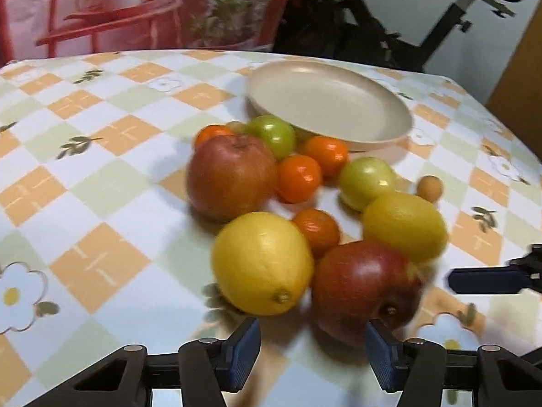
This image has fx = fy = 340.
If the yellow fruit near (260, 254) slid into the dark red apple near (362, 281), which way would the dark red apple get knocked from the camera's view, left or right?
Right
Reading across the image the way English is read, which one comes earlier, the yellow fruit near (260, 254) or the dark red apple?
The yellow fruit
